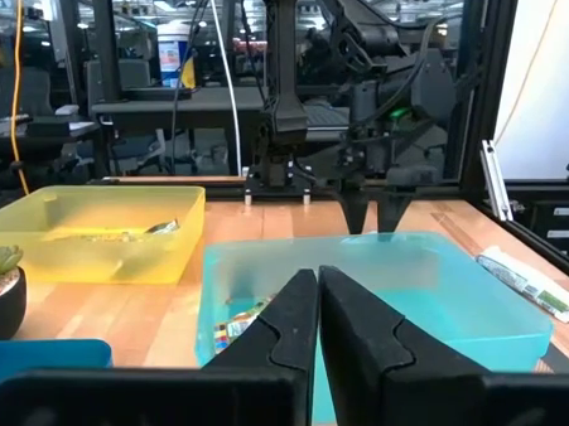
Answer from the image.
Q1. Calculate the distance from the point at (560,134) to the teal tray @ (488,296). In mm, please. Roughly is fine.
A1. 620

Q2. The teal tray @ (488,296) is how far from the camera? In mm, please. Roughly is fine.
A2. 362

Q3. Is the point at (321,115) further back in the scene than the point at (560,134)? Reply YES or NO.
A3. YES

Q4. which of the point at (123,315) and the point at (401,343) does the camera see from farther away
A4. point at (123,315)

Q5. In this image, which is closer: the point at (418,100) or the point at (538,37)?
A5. point at (418,100)

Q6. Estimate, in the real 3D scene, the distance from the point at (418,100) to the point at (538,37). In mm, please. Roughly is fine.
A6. 473

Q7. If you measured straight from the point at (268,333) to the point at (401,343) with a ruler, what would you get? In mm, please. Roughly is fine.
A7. 22

